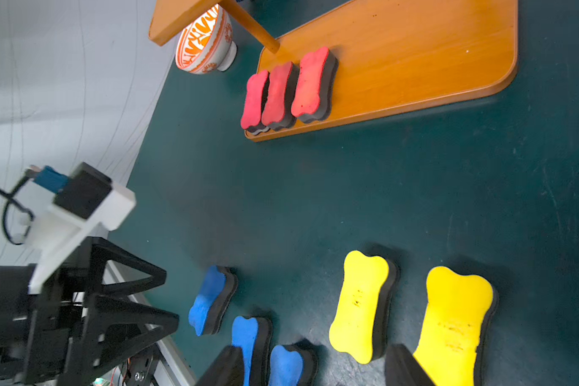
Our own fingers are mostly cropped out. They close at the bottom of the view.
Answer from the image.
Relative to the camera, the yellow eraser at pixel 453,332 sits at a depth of 17.1 cm.
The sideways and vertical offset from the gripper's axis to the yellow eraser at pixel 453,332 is 8.5 cm right and 5.3 cm down.
